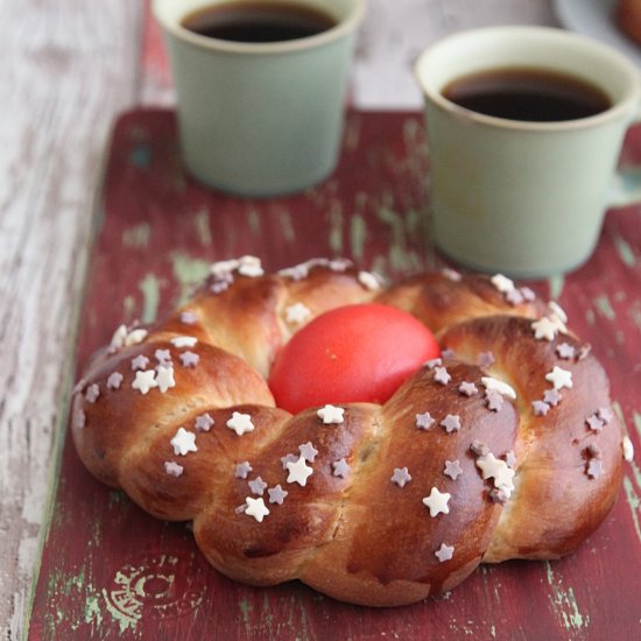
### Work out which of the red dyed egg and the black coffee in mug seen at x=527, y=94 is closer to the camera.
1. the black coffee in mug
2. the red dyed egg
2

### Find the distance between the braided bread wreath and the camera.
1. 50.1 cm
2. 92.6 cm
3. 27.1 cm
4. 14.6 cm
1

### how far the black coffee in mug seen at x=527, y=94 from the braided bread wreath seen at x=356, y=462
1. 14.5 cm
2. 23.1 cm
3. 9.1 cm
2

